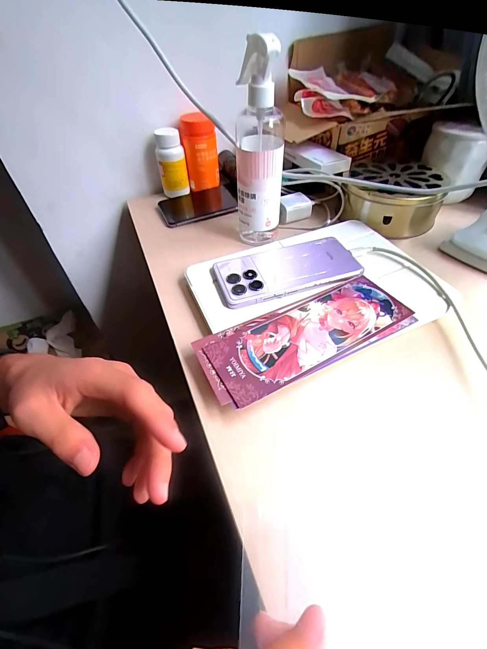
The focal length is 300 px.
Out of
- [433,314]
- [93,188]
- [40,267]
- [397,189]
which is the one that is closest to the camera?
[433,314]

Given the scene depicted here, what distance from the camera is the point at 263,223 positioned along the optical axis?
381 millimetres

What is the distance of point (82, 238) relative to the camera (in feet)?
1.77

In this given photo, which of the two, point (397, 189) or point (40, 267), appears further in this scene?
point (40, 267)

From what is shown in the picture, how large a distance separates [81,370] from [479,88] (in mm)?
394

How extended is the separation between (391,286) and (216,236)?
236 millimetres

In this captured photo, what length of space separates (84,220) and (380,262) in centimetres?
47.9

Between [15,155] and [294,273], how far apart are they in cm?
43.4

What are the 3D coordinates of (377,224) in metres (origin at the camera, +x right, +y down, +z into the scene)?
(0.182, -0.136, 0.407)

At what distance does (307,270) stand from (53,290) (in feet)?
3.05

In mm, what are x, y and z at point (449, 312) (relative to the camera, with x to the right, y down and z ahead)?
(206, -12, 299)

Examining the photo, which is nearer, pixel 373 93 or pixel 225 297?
pixel 225 297

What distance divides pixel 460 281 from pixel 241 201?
0.28 m

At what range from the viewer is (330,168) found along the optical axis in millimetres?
422

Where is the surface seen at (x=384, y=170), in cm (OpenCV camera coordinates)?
(19.9, -21.6, 42.2)

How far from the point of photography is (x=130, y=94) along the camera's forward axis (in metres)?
0.39

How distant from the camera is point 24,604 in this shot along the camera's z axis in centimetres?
26.4

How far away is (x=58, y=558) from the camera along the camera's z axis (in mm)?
297

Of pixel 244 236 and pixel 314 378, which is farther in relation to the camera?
pixel 244 236

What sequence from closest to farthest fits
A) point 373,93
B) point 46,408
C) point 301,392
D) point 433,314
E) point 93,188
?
point 46,408
point 301,392
point 433,314
point 373,93
point 93,188

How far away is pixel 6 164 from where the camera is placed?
0.43 metres

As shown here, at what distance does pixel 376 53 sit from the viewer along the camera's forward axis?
0.48 metres

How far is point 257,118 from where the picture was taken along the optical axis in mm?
315
